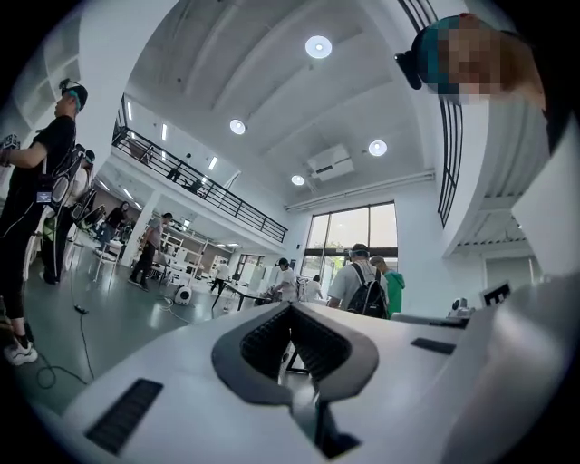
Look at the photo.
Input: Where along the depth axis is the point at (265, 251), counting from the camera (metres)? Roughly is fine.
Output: Depth: 6.82m.
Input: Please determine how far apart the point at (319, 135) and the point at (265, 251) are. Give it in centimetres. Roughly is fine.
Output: Close to 559cm.
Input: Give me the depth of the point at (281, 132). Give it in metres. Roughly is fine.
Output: 4.46m, roughly.
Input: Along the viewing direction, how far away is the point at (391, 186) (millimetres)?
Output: It's roughly 3692mm from the lens.
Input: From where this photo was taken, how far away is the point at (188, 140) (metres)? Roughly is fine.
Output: 4.60m or so.
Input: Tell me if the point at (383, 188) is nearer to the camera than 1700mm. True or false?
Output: False
